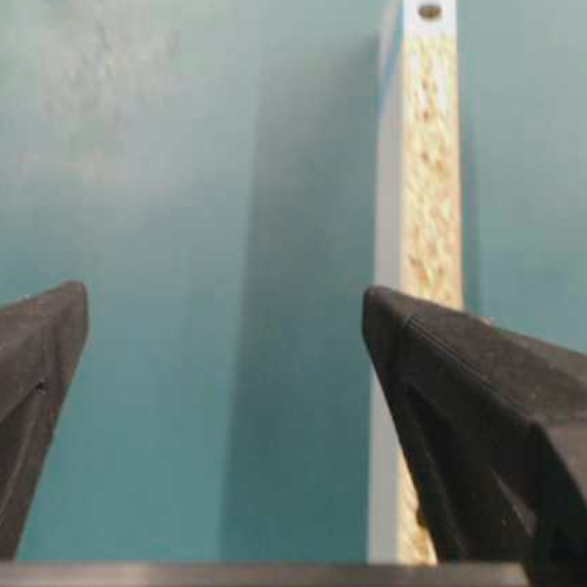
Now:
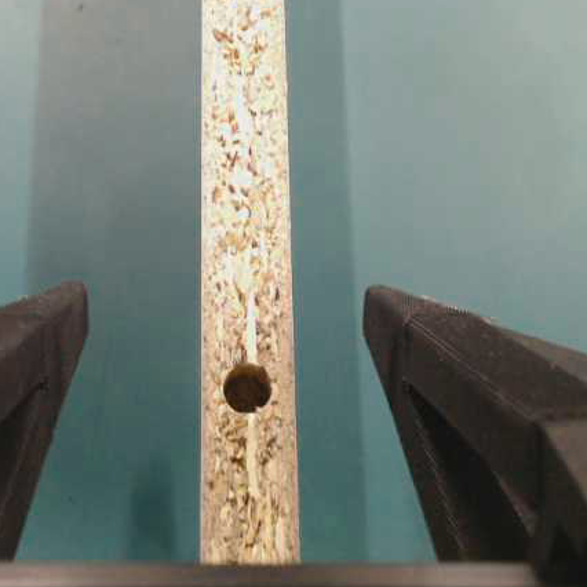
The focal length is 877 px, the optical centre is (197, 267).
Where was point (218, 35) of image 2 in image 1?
[412, 261]
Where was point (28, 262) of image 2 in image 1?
[237, 400]
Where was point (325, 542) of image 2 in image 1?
out of view
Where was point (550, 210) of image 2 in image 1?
out of view
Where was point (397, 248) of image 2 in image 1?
hidden
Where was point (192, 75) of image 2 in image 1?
[364, 266]
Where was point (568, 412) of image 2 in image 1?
on the gripper
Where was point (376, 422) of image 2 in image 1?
hidden
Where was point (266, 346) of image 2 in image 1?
hidden
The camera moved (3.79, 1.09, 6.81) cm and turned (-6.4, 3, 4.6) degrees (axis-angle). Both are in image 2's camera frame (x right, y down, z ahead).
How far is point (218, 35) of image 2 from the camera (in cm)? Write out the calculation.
In image 1: (412, 261)
Lens distortion: small
With the camera's turn undone = (412, 261) rotated by (6.4, -3, -4.6) degrees = (360, 148)
Disparity in x = 360 - 218 = 142 px
Pixels from centre = 360 - 197 = 163 px
Depth = (focal length * move right - pixels from centre * move ahead) / disparity = (877 * 3.79 - 163 * 6.81) / 142 = (3323.83 - 1110.03) / 142 = 2213.8 / 142 = 15.6 cm
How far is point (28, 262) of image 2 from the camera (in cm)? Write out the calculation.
In image 1: (237, 400)
Lens distortion: small
With the camera's turn undone = (237, 400) rotated by (6.4, -3, -4.6) degrees = (197, 299)
Disparity in x = 197 - 28 = 169 px
Pixels from centre = 197 - 197 = 0 px
Depth = (focal length * move right - pixels from centre * move ahead) / disparity = (877 * 3.79 - 0 * 6.81) / 169 = (3323.83 - 0) / 169 = 3323.83 / 169 = 19.7 cm
